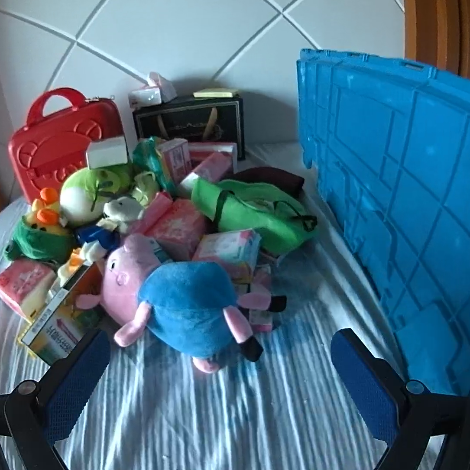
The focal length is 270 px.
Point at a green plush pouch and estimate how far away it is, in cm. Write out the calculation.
Position in the image: (237, 205)
Opposite edges: (194, 185), (312, 236)
Size in the image = √((312 − 194)² + (236 − 185)²) = 129 px
Actual size ≈ 19.9 cm
Distance = focal length × actual size / size in the image = 270 × 19.9 / 129 = 41.7 cm
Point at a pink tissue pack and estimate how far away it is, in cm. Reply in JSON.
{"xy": [235, 250], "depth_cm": 35.0}
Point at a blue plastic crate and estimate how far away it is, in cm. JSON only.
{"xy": [439, 201], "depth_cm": 13.9}
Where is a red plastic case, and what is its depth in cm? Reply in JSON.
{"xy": [47, 150], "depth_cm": 48.9}
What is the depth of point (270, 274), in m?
0.368
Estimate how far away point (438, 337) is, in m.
0.148
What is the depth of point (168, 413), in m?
0.248
